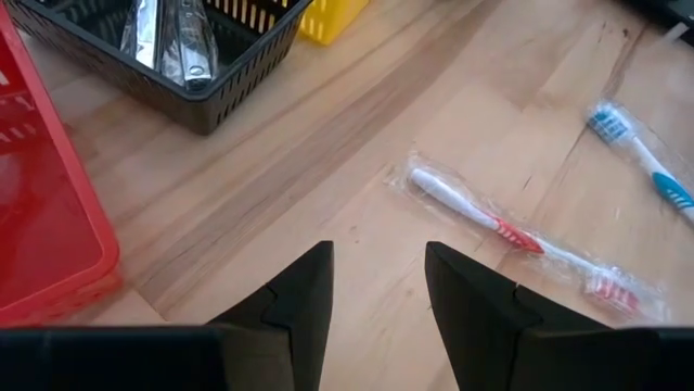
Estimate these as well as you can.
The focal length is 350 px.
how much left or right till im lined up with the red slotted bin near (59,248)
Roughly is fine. left: 0.14 meters
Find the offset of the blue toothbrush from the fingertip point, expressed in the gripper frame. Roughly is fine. right: 0.20 meters, then up: 0.02 meters, then forward: 0.18 meters
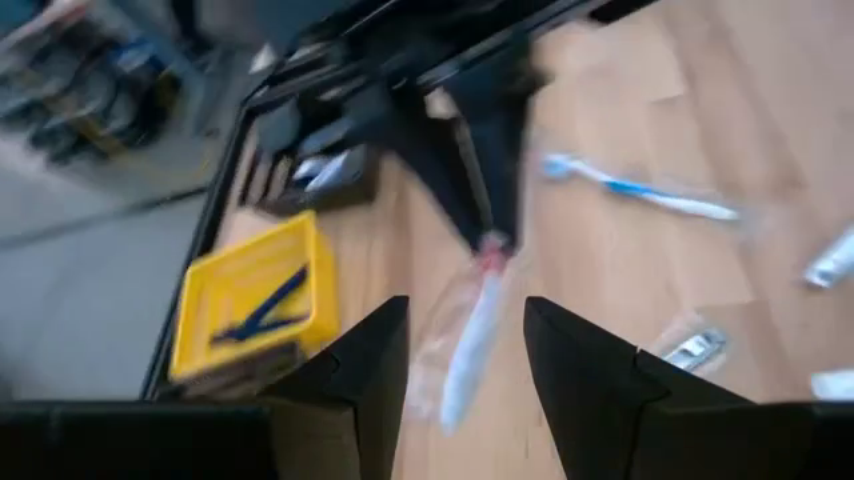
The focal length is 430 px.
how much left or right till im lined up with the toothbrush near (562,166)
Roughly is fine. right: 0.10 meters
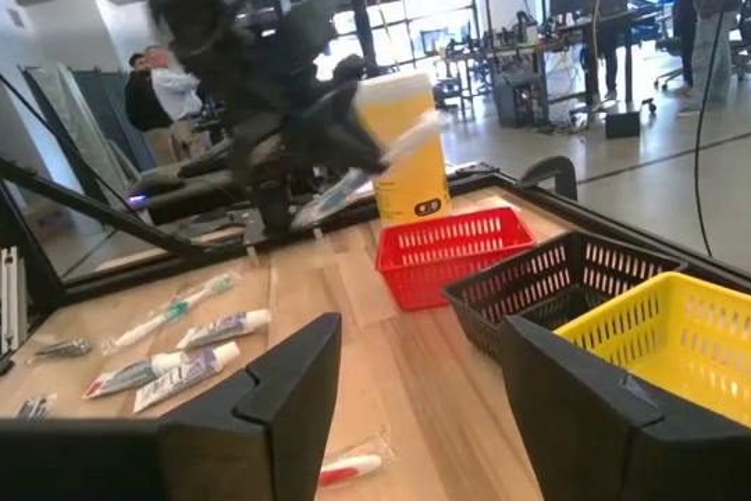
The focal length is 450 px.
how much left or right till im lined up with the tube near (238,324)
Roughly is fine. left: 0.17 meters
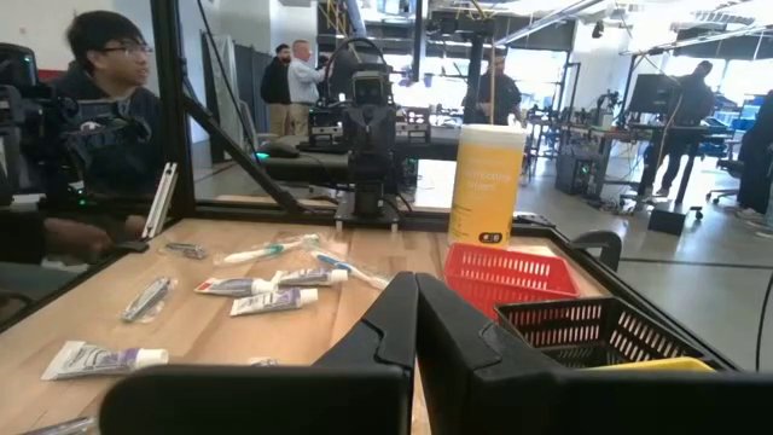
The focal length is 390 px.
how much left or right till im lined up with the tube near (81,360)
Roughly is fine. left: 0.28 meters
